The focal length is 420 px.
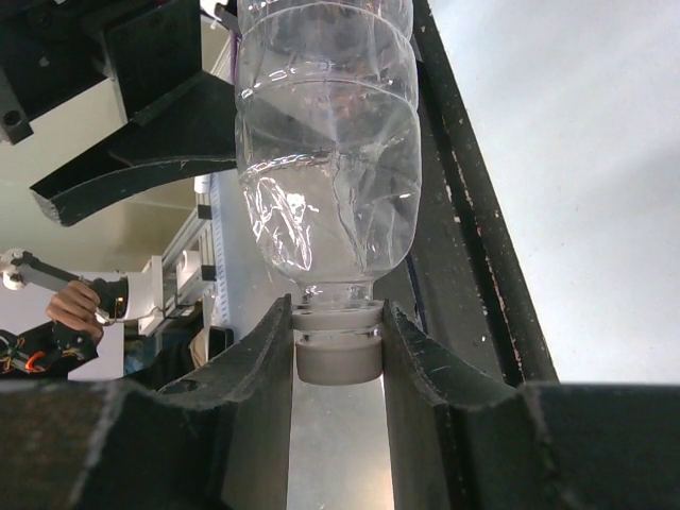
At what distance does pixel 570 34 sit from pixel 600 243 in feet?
0.47

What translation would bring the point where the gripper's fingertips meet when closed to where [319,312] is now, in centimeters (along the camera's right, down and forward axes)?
(-0.7, 0.1, -1.8)

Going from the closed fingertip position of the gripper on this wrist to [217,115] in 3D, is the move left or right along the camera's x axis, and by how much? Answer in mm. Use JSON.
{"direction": "left", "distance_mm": 58}

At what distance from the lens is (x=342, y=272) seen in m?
0.13

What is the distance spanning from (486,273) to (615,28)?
0.582 ft

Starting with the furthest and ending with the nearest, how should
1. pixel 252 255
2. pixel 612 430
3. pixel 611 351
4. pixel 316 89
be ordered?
1. pixel 252 255
2. pixel 611 351
3. pixel 316 89
4. pixel 612 430

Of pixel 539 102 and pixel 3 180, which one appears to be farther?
pixel 3 180

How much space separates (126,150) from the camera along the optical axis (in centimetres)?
17.2

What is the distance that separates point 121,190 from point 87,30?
6.1 centimetres

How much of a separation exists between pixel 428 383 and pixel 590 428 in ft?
0.14

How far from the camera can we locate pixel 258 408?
2.76 inches

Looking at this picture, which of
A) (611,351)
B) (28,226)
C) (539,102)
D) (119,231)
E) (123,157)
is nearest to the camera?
(123,157)

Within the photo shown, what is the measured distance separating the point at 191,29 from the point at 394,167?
12.2 cm

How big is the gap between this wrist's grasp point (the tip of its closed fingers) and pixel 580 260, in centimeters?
18.9

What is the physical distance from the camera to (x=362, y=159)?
0.420 feet

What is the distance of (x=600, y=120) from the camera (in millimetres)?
258

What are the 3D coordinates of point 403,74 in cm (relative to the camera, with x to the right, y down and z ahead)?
(1.9, -6.0, 13.6)

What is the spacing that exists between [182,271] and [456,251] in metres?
0.71

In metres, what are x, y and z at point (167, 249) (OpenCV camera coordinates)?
(-0.399, -0.019, 0.932)

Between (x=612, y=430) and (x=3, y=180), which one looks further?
(x=3, y=180)

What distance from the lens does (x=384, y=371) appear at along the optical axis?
0.14 m

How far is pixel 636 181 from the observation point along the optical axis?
240 millimetres

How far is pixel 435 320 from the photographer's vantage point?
347 millimetres

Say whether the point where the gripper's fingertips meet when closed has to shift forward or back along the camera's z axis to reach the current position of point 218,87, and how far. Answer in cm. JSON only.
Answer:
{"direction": "forward", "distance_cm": 5.2}

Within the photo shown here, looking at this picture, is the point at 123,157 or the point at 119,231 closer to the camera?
the point at 123,157

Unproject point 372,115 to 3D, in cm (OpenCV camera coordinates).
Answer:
(0.9, -4.4, 12.9)

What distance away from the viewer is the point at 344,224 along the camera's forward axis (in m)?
0.13
